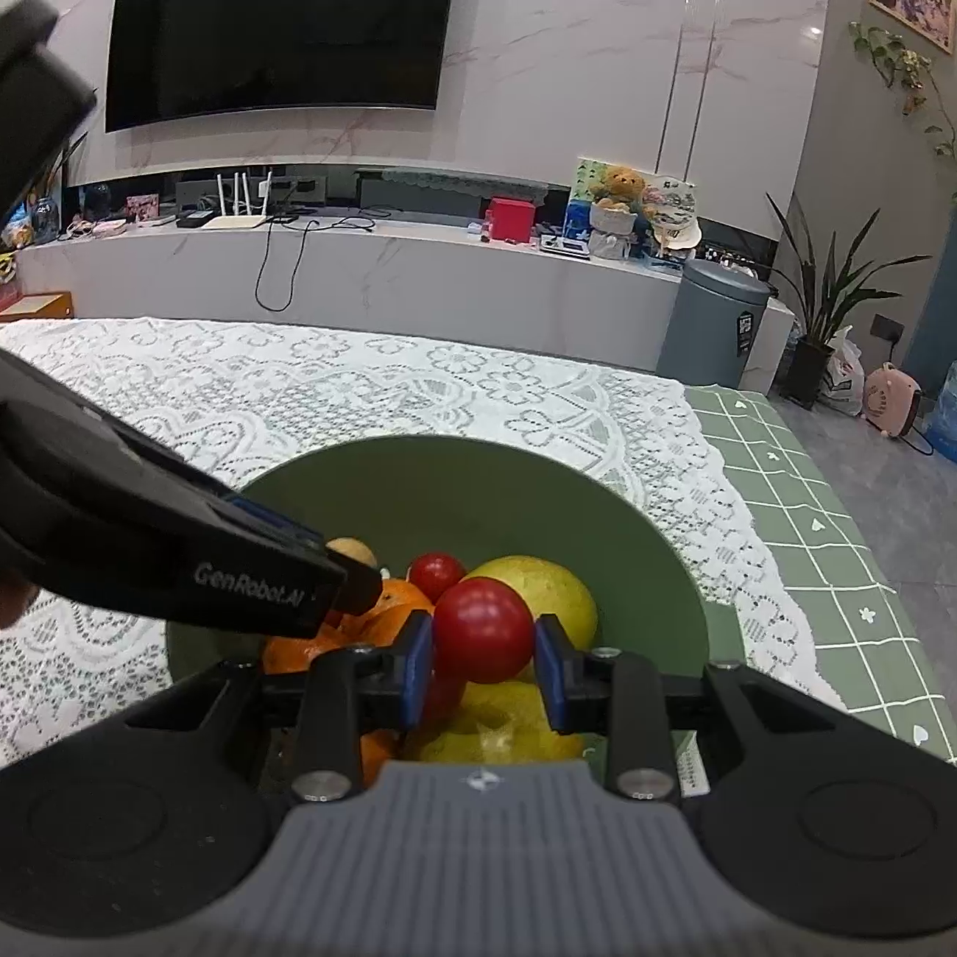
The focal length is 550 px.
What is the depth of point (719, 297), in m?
1.24
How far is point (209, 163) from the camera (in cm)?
146.4
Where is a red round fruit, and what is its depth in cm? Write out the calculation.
Pixel: (483, 626)
Edges: (483, 577), (483, 683)
Span in pixels = 683 - 577 = 106 px
Real span: about 2.8 cm
Depth = focal length * real span / span in pixels = 550 * 2.8 / 106 = 14.5 cm
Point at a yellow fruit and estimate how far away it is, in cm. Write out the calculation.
Pixel: (544, 583)
Edges: (496, 558), (597, 625)
Span in pixels = sqrt((597 - 496)^2 + (625 - 558)^2) = 121 px
Real span: about 5.3 cm
Depth = focal length * real span / span in pixels = 550 * 5.3 / 121 = 24.1 cm
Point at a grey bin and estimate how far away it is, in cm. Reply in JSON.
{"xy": [720, 304], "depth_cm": 124.9}
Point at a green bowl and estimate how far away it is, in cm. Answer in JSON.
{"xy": [470, 500], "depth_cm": 27.0}
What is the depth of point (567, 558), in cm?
25.7
